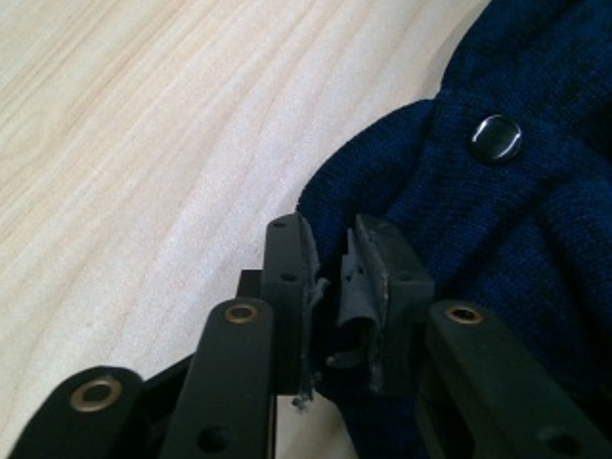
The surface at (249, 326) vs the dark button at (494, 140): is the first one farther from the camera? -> no
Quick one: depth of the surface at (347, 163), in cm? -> about 10.1 centimeters
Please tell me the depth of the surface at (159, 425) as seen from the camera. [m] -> about 0.062 meters
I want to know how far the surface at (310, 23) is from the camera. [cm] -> about 14.7 centimeters
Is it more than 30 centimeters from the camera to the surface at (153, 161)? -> no
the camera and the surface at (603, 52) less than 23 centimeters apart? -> yes
